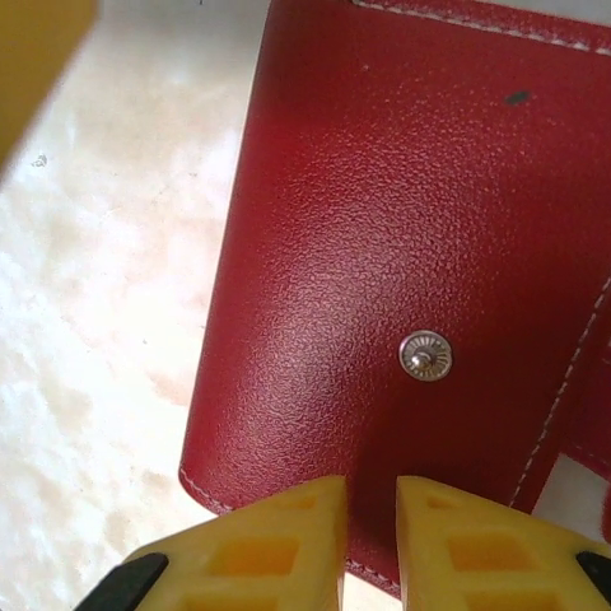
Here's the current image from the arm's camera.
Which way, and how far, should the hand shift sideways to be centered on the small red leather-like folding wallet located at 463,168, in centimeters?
1.4 centimeters right.
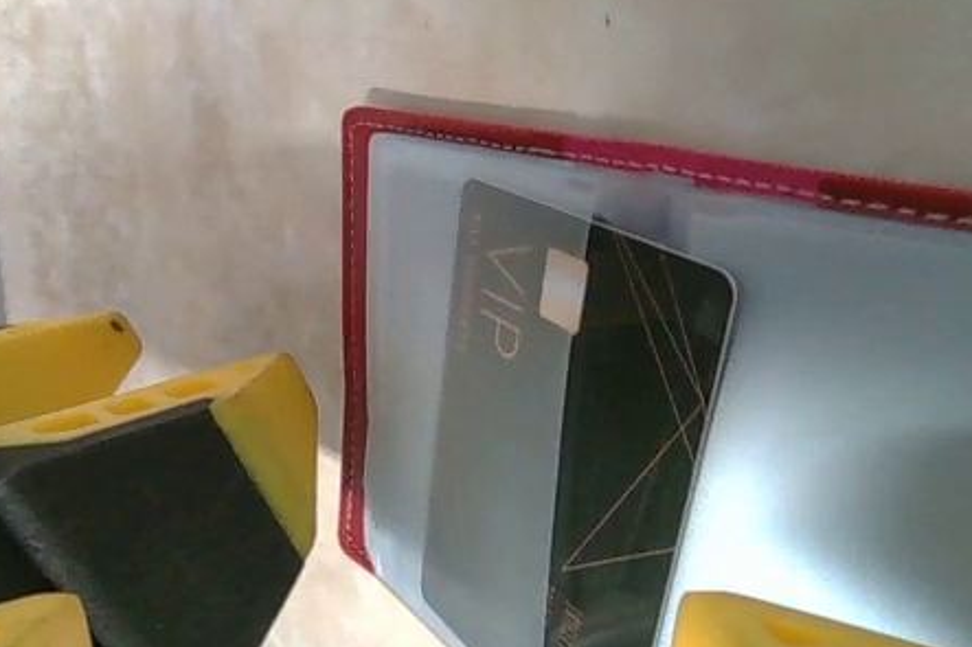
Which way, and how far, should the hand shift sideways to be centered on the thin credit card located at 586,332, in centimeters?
3.0 centimeters right.
